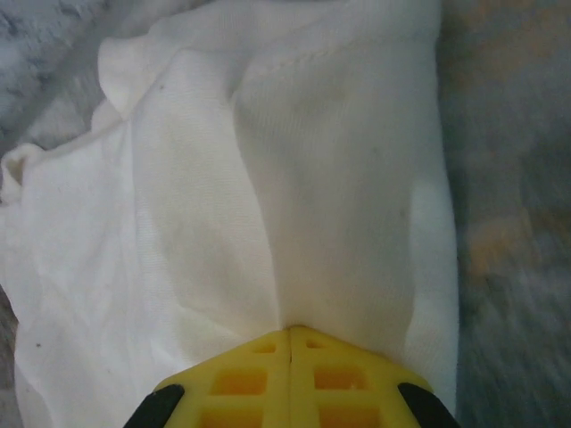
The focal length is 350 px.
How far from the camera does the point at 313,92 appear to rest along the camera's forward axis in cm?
8.1

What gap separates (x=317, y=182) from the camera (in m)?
0.083

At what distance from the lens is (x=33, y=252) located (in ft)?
0.660

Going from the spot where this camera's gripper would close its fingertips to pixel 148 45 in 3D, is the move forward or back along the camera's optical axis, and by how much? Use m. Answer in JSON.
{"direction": "forward", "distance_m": 0.032}

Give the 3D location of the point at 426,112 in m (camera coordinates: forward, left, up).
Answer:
(0.071, -0.029, 0.021)

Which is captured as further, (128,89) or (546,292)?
(128,89)

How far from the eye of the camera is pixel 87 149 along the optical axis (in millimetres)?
162

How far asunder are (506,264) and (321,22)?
0.066m

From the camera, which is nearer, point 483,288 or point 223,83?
point 483,288

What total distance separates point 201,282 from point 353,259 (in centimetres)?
4.9

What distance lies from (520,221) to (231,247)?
0.227 feet

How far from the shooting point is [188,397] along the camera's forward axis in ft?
0.199

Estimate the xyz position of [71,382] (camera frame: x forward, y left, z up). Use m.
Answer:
(0.188, 0.117, -0.092)

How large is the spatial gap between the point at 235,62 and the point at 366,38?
0.125 feet

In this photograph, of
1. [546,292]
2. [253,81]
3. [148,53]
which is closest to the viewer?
[546,292]

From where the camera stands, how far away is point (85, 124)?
18.1 centimetres

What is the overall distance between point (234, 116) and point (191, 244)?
0.135ft

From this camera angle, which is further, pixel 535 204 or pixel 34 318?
pixel 34 318

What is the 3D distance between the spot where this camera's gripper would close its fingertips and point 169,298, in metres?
0.043

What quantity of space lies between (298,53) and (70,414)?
21.9 centimetres

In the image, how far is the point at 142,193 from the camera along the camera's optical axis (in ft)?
0.380

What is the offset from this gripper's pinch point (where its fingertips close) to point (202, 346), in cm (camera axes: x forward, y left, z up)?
(1.3, 2.7, -0.5)

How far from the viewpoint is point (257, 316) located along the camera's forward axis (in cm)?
9.6

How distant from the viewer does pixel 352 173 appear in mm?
79

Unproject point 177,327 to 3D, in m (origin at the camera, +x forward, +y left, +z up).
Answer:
(0.109, 0.035, -0.036)

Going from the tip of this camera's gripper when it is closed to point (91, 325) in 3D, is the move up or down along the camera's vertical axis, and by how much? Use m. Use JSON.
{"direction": "down", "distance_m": 0.019}

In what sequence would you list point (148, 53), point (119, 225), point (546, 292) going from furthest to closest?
1. point (119, 225)
2. point (148, 53)
3. point (546, 292)
